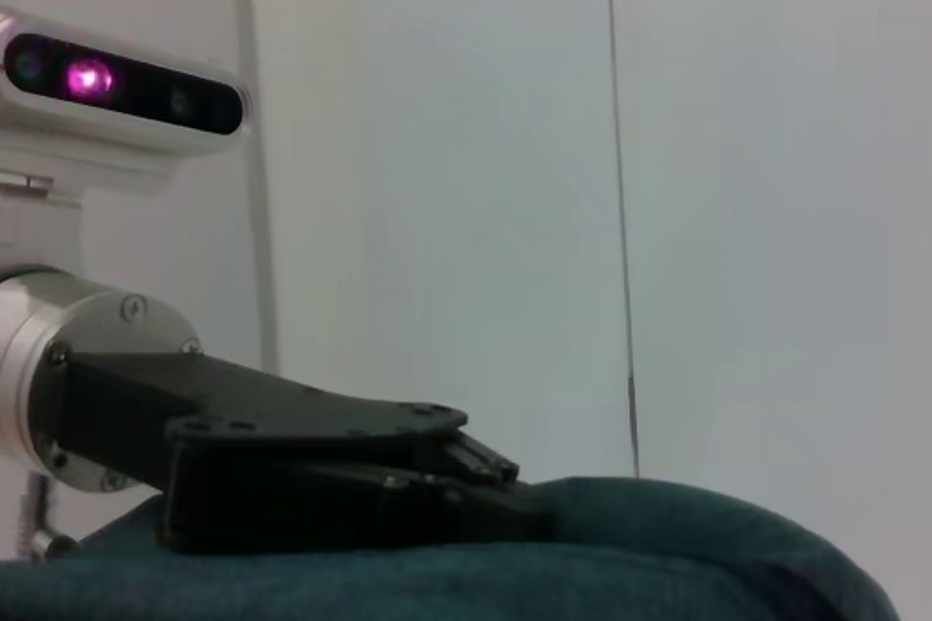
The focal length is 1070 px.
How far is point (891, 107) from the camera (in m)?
0.476
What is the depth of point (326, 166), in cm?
103.8
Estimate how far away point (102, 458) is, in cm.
28.2
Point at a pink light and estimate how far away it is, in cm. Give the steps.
Location: (88, 77)
Edges: (66, 78), (112, 78)
Apparent size = 112 − 66 = 46 px
True size ≈ 1.3 cm
Distance = focal length × true size / apparent size = 1070 × 1.3 / 46 = 30.2 cm
